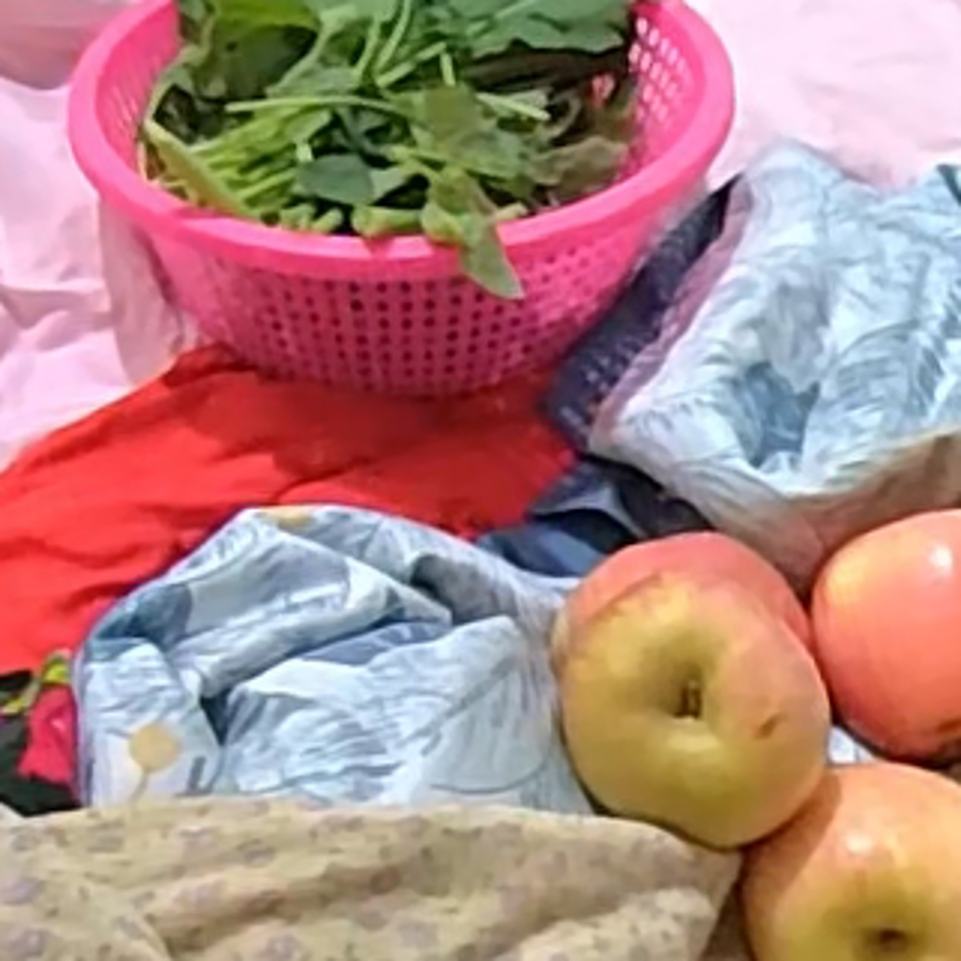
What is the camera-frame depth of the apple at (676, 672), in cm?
55.4
